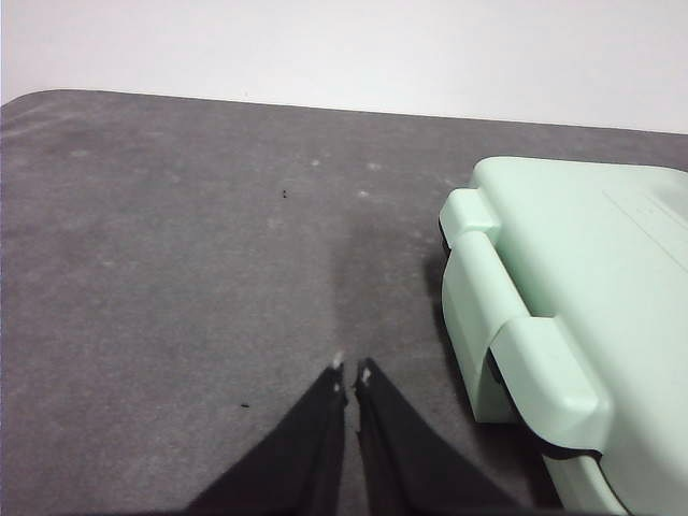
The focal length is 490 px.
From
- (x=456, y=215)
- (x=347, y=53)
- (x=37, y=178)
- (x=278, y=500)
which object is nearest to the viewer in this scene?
(x=278, y=500)

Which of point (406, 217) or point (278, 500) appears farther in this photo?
point (406, 217)

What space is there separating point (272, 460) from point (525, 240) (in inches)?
8.17

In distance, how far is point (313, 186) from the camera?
474 millimetres

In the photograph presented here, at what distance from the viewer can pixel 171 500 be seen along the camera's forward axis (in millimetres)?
208

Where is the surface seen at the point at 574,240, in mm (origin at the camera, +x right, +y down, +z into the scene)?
(112, -9, 247)

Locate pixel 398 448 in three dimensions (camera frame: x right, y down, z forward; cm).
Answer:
(0.8, 3.1, 8.0)

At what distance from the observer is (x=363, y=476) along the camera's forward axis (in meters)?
0.227

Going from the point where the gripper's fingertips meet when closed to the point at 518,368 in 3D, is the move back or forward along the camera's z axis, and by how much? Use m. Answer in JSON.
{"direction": "forward", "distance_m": 0.071}

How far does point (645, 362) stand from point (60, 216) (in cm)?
40.0

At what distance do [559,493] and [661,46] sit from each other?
2.263 ft

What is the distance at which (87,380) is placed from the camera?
25.6cm

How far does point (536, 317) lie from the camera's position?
0.210 metres

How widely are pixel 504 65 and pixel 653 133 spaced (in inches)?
10.21

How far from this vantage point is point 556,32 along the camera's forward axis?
64.6 cm

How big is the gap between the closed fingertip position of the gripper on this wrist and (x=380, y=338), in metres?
0.182

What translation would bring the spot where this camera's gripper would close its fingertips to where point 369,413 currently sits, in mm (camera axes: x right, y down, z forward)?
(2, 1, -27)

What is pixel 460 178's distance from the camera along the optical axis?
1.715ft

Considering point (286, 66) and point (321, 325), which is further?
point (286, 66)

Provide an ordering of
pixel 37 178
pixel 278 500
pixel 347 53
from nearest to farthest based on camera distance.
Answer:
pixel 278 500
pixel 37 178
pixel 347 53

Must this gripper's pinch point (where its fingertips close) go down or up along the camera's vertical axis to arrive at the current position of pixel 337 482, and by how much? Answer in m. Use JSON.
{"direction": "down", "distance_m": 0.018}

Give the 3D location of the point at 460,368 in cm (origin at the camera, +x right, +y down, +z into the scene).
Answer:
(6.0, 6.1, 27.1)

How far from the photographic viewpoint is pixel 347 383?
271 millimetres

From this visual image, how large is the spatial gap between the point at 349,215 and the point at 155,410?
0.240 metres

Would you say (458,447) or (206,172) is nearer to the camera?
(458,447)

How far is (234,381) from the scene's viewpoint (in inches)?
10.42

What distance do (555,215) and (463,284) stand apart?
0.212 feet
